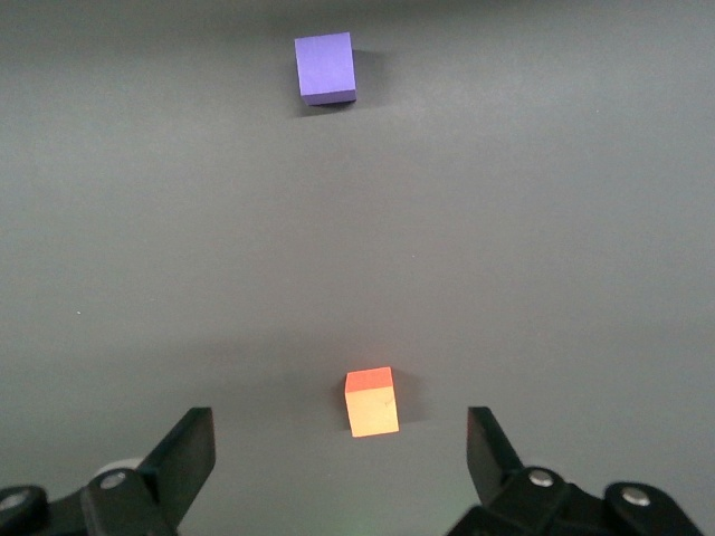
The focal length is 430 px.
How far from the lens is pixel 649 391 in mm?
596

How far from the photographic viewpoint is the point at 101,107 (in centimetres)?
54.1

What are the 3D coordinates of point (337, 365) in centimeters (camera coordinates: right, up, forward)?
(-3.1, -13.3, 59.8)

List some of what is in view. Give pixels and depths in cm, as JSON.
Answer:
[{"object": "purple block", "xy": [325, 67], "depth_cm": 47.5}, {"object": "orange block", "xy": [371, 401], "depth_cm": 54.6}]

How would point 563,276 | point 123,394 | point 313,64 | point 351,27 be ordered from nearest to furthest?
point 313,64 < point 351,27 < point 563,276 < point 123,394

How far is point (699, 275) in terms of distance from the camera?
565 millimetres

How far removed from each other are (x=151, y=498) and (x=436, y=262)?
19.52 inches

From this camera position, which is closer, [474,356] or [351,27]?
[351,27]

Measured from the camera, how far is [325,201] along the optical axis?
0.558 m

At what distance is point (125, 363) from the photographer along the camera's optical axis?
60.3 cm

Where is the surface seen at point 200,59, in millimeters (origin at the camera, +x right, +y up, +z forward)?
(-197, 259, 529)

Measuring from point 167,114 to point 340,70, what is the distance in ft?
0.762

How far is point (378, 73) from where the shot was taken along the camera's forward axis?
1.733 feet

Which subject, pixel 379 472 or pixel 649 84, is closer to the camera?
pixel 649 84

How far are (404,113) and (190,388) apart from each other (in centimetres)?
47.3

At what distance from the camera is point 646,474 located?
0.619 meters

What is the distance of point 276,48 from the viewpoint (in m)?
0.525

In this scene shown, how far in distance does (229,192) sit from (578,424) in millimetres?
576
